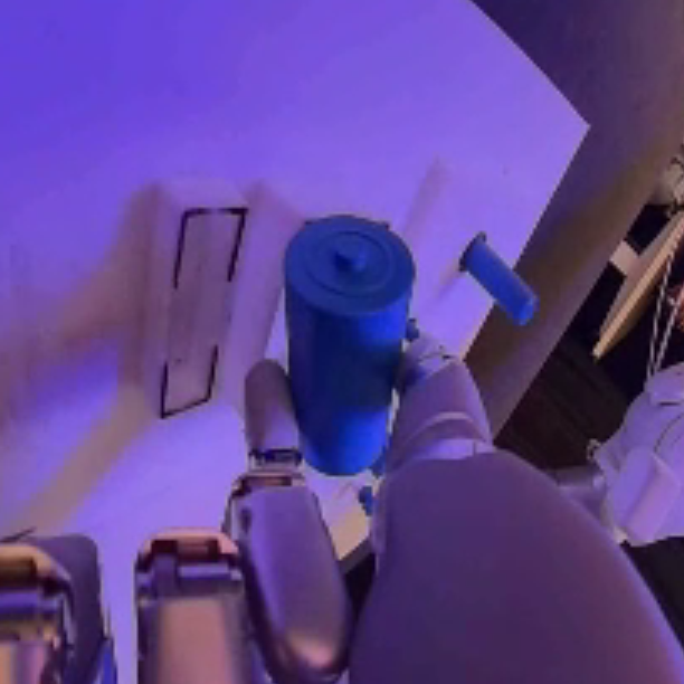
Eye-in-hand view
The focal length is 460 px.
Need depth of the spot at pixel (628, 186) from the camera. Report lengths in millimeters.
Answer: 450 millimeters
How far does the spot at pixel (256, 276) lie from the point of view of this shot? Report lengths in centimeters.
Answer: 13 centimeters
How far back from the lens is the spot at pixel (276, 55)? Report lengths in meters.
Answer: 0.11 meters
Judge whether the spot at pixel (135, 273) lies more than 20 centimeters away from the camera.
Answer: nope
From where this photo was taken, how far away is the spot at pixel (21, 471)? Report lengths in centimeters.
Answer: 11 centimeters
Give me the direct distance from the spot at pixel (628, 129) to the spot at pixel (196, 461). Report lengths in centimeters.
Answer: 40 centimeters
